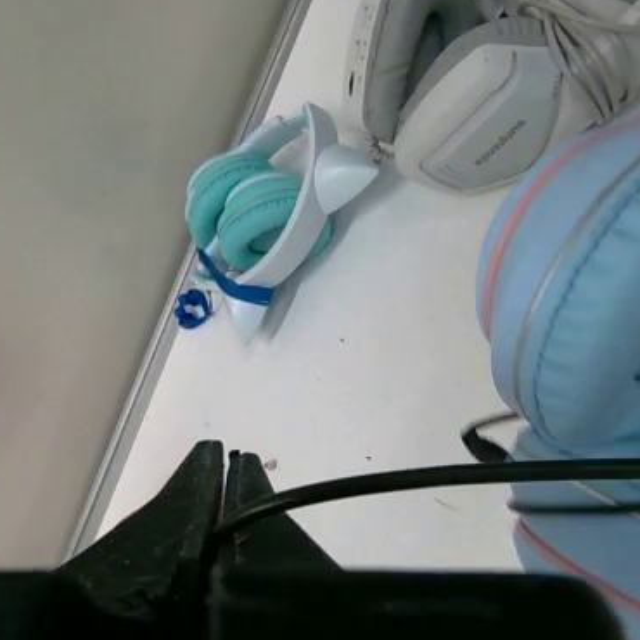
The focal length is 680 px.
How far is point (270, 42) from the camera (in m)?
0.639
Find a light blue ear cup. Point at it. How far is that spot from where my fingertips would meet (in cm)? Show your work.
Where the fingertips would meet: pixel (226, 463), depth: about 14.9 cm
Light blue ear cup: pixel (225, 172), depth: about 52.3 cm
Forward = object depth - fingertip depth = 52.3 - 14.9 = 37.4 cm
Right of the fingertips: about -1.6 cm
Down from the fingertips: about -18.2 cm
Straight-line distance = sqrt(forward^2 + right^2 + down^2) = sqrt(37.4^2 + (-1.6)^2 + (-18.2)^2) = 41.6 cm
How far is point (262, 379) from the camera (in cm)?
56.6
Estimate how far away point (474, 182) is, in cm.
42.3
